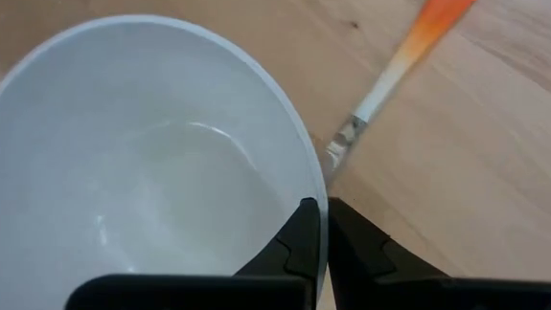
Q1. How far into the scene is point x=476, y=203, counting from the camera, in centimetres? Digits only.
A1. 14.7

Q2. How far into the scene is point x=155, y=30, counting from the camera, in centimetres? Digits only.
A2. 12.2

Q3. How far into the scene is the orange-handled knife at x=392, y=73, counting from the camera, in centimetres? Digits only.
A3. 17.1

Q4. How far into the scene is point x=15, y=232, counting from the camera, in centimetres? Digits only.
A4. 13.4

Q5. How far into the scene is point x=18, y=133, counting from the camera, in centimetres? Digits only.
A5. 13.3

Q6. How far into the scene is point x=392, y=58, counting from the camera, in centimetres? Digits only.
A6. 17.3

